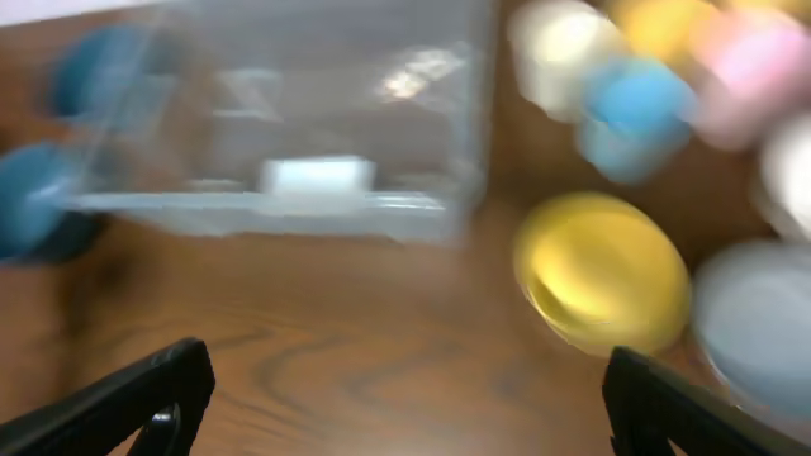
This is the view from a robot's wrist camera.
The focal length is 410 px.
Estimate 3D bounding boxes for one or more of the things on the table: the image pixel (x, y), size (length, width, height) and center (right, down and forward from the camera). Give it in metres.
- light blue cup: [636, 112], [0.103, 0.073, 0.081], [0.211, -0.090, 0.369] m

